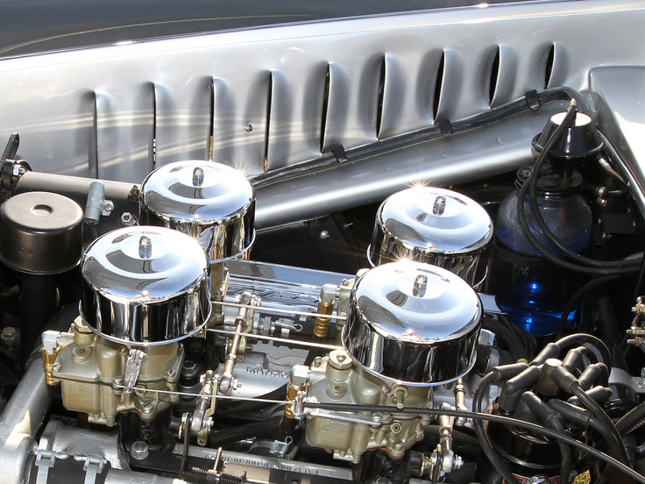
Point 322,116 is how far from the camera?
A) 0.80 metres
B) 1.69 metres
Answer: B)
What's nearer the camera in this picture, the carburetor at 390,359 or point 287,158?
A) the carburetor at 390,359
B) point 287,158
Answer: A)
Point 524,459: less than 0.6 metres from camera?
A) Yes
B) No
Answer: B)
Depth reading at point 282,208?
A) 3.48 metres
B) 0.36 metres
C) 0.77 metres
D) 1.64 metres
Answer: D)
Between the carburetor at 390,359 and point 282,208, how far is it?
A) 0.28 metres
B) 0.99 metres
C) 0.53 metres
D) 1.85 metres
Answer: C)
